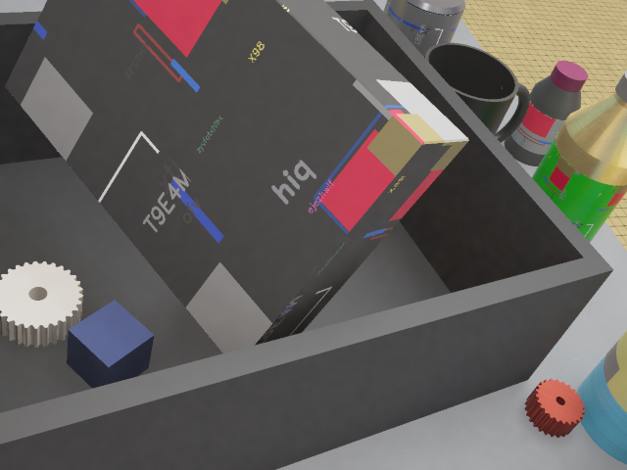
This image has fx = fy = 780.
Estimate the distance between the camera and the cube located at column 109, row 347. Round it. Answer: 44 cm
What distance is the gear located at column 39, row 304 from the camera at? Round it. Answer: 47 cm
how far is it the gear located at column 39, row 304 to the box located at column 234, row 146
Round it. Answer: 17 cm
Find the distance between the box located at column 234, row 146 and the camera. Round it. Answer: 39 cm
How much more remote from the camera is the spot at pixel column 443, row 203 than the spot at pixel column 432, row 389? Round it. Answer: 10 cm
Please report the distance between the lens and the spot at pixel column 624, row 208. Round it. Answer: 216 cm
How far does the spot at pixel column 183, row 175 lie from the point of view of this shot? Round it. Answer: 41 cm
